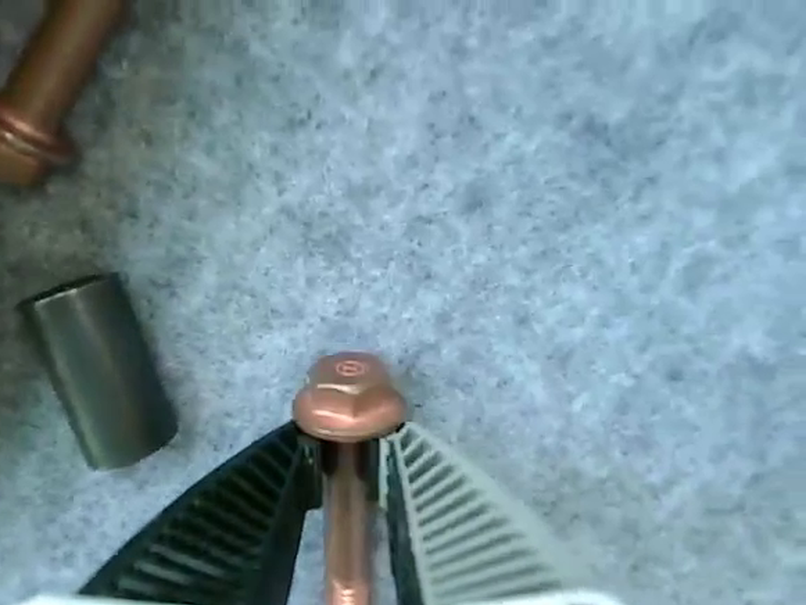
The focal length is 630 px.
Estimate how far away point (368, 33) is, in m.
0.095
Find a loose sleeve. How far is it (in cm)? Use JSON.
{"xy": [103, 367], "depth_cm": 10.5}
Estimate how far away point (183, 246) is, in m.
0.109
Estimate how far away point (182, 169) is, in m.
0.104
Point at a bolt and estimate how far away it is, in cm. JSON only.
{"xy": [350, 400], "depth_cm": 10.7}
